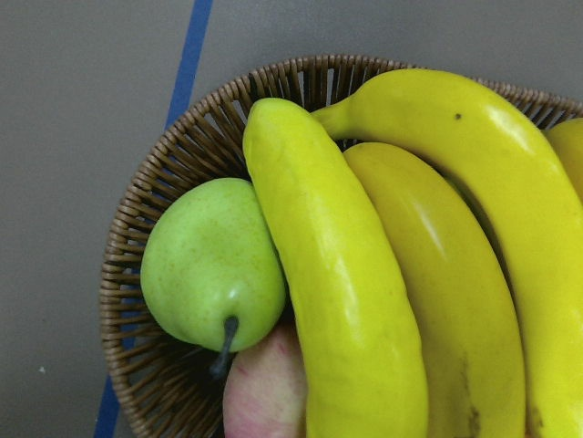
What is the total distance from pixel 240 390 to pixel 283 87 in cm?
14.0

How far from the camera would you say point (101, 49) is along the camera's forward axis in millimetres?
235

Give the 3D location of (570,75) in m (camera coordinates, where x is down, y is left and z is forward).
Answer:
(-0.089, -0.175, 0.263)

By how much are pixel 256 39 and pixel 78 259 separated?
0.523 ft

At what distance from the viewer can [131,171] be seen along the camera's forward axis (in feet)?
0.77

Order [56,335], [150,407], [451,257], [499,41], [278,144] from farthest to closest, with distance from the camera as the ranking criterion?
[499,41] → [56,335] → [150,407] → [278,144] → [451,257]

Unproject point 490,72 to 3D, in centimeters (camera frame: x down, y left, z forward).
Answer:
(-8.9, -12.2, 25.7)

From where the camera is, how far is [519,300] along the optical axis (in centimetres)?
13.7

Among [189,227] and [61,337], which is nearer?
[189,227]

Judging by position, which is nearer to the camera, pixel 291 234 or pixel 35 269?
pixel 291 234

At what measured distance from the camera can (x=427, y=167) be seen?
157mm

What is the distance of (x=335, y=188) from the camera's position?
0.15m

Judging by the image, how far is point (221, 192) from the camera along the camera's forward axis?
7.02 inches

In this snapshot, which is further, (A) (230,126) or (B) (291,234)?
(A) (230,126)

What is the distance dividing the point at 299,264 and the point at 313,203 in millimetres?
21

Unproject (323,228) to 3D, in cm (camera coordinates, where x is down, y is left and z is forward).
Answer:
(0.4, -1.1, 14.0)

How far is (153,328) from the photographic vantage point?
0.20 metres

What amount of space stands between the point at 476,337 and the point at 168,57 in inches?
8.30

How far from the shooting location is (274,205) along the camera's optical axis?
6.19 inches

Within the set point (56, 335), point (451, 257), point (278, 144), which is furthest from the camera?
point (56, 335)

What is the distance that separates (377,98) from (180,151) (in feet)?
0.31

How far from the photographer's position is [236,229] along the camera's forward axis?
164mm

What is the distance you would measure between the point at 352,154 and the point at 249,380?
98 mm
